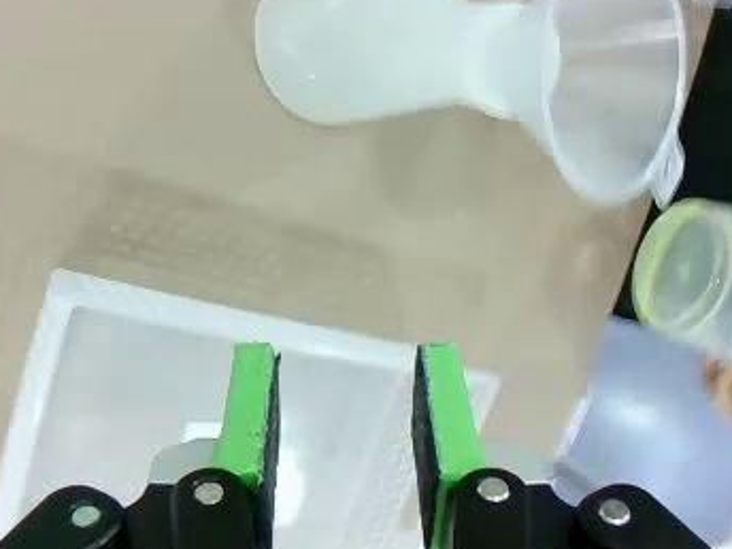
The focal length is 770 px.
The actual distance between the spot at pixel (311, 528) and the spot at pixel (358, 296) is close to 0.19 m.
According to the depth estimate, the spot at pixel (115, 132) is 0.39 m from the camera.
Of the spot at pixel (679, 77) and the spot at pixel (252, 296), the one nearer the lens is the spot at pixel (679, 77).
